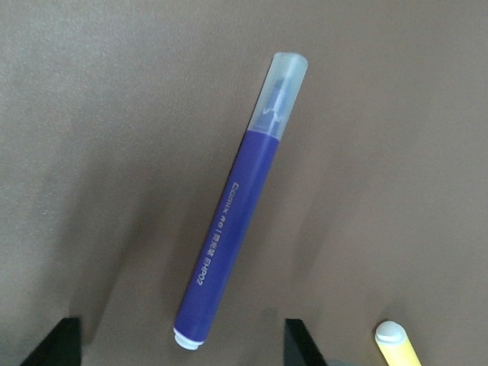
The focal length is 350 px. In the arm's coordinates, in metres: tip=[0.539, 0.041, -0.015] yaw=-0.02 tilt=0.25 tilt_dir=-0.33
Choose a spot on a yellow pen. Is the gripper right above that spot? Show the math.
Yellow pen: at (392, 340)
Spot straight below the gripper: (182, 327)
Gap right in the picture ≈ 0.107 m
Gap up in the picture ≈ -0.018 m
Picture right, in the arm's axes = (cos(yaw), sin(yaw)) = (cos(-0.02), sin(-0.02)) = (1.000, -0.020)
Picture up, in the arm's axes = (-sin(yaw), cos(yaw)) = (0.020, 1.000)
Move = gap right × picture right + gap up × picture up = 0.107 × (1.000, -0.020) + (-0.018) × (0.020, 1.000) = (0.107, -0.020) m
Goal = tip + move = (0.539, 0.041) + (0.107, -0.020) = (0.646, 0.021) m
Distance to move = √(0.107² + (-0.020)²) = 0.109 m
Lined up (within 0.02 m)? 0.109 ≥ 0.02, so no
